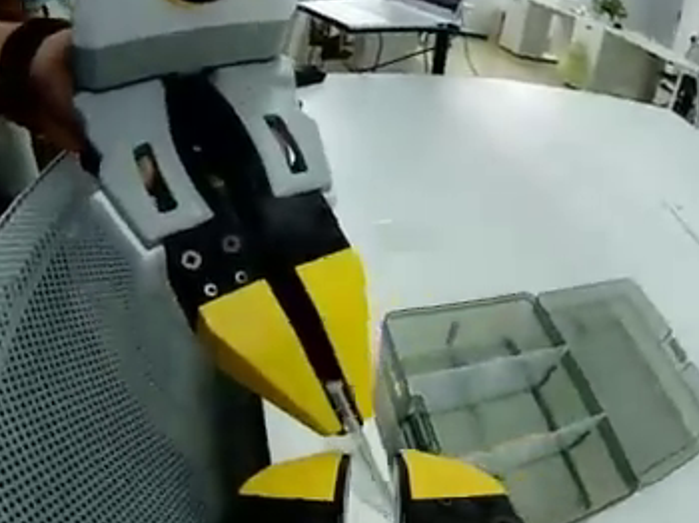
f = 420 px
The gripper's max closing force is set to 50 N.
> How far does the camera sit from the spot near (544, 402) (millimetres)?
265
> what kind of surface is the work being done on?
A smooth white tabletop
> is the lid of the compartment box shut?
No, it's open
> distance from camera to pixel (504, 286) (millimetres)?
355
> How far is pixel (470, 428) from me, looking through this camera (millimetres)?
253
> Which sits further from the lens, pixel (62, 302) or the white bench near (564, 208)?
white bench near (564, 208)
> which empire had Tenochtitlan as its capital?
The Aztec Empire
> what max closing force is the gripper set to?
50 N
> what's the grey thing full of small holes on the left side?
It looks like a grey mesh bin or basket.
